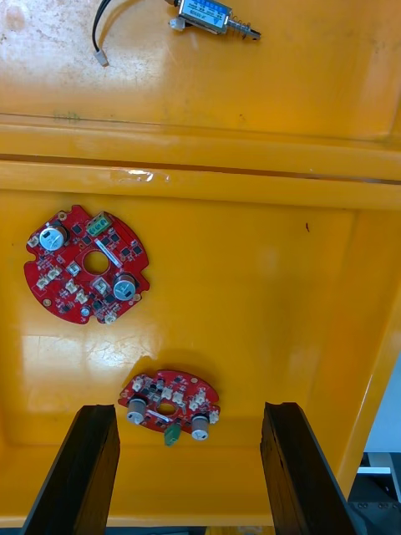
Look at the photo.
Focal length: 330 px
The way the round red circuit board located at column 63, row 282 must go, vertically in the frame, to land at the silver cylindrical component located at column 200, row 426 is down.
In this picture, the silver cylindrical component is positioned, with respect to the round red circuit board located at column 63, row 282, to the right.
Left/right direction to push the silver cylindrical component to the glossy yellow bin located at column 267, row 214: right.
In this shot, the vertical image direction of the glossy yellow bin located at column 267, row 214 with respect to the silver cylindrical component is up.
